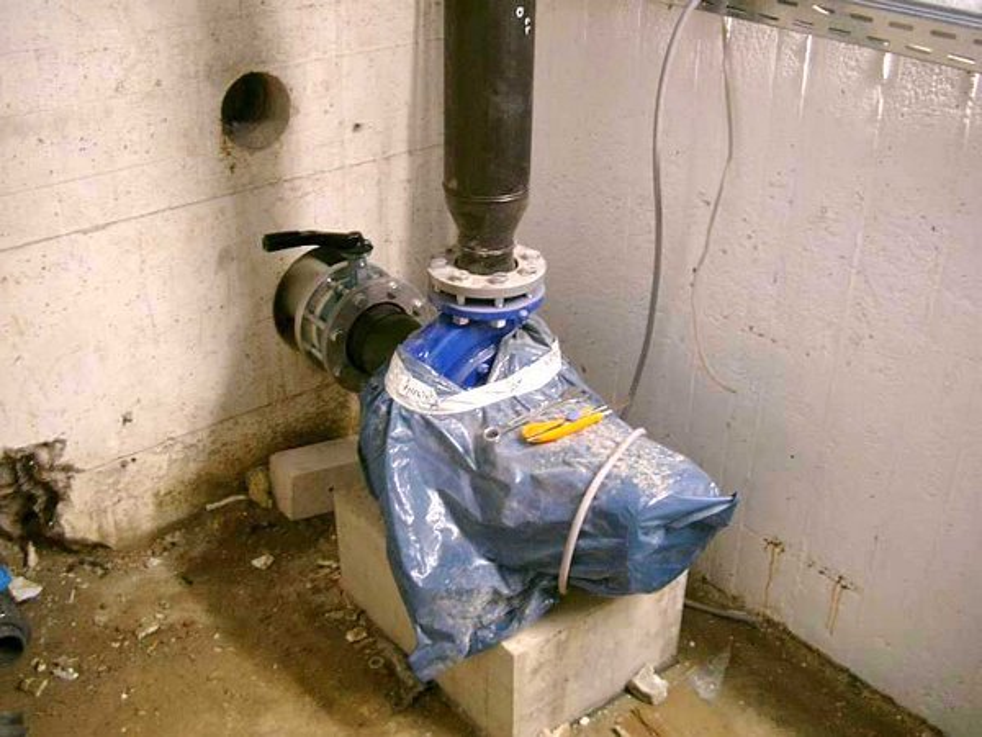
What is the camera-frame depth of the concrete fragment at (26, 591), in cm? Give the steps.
Opposite edges: (9, 588), (43, 588)
True size across the view ≈ 7.6 cm
Size in the image = 43 − 9 = 34 px
Focal length ≈ 1050 px
Distance from the camera = focal length × true size ÷ size in the image = 1050 × 7.6 ÷ 34 = 234.7 cm
